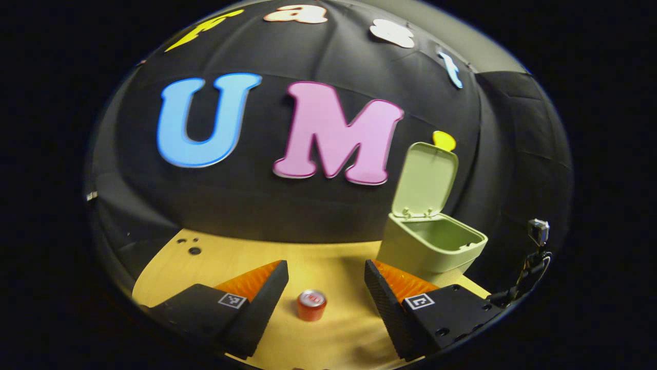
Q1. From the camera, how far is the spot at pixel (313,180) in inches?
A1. 18.5

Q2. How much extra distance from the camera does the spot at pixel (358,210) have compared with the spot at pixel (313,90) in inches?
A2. 7.1

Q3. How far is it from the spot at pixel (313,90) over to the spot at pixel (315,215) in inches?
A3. 16.5

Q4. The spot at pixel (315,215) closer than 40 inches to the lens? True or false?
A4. True.

